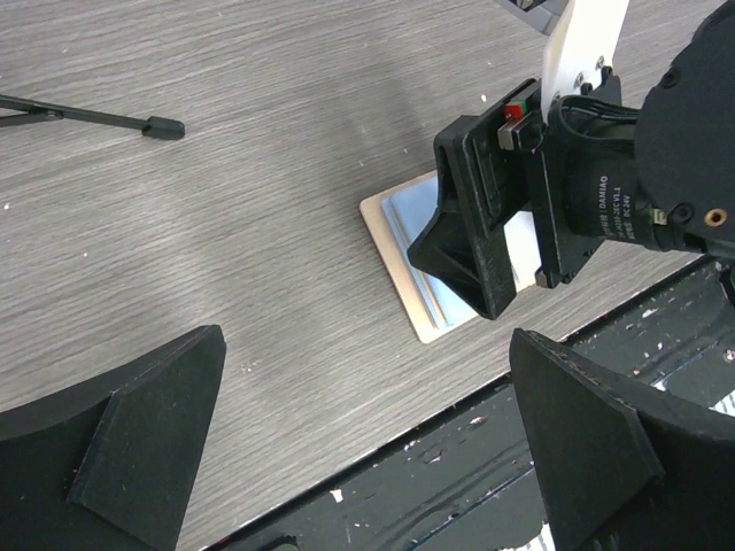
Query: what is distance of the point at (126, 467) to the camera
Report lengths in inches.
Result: 3.6
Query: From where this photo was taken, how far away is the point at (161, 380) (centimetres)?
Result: 10.7
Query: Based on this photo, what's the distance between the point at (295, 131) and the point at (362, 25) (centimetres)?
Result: 9.4
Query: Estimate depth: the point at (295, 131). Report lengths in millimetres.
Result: 320
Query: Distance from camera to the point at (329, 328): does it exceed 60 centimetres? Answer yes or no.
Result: no
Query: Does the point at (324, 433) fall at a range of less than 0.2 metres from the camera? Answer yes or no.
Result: no
